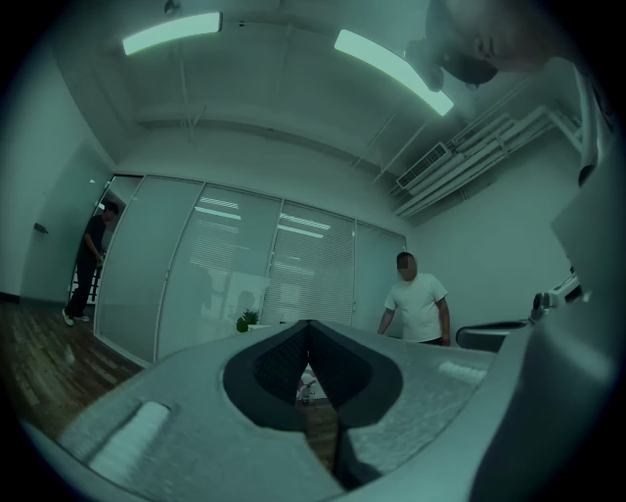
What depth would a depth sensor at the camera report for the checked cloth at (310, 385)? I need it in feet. 2.3 ft
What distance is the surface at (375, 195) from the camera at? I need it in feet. 8.5 ft
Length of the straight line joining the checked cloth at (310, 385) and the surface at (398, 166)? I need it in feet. 10.8 ft
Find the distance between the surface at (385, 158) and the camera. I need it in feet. 7.3 ft
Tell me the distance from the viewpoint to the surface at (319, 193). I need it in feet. 7.1 ft
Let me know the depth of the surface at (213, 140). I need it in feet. 6.1 ft
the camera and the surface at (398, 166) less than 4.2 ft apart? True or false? false
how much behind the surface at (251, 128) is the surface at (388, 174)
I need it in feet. 2.0 ft
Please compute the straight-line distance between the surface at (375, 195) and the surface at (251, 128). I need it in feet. 8.4 ft
